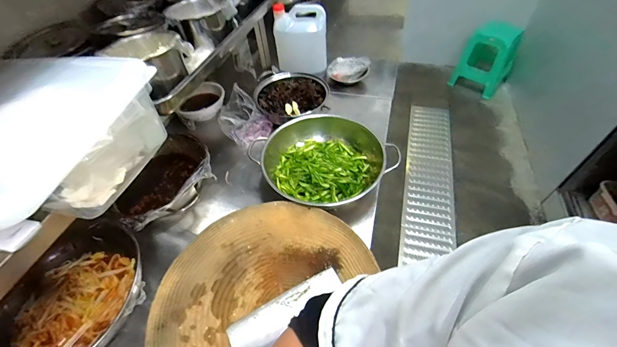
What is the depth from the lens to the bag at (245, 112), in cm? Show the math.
Edges: (232, 87), (270, 134)
Actual size across the view ≈ 20.1 cm
Size in pixels = √((270 - 232)² + (134 - 87)²) = 60 px
Focal length ≈ 280 px
Depth = focal length · actual size / size in pixels = 280 · 20.1 / 60 = 93.8 cm
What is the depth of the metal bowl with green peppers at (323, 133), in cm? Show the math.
Edges: (247, 155), (401, 155)
Actual size across the view ≈ 44.7 cm
Size in pixels = 401 - 247 = 154 px
Depth = focal length · actual size / size in pixels = 280 · 44.7 / 154 = 81.3 cm
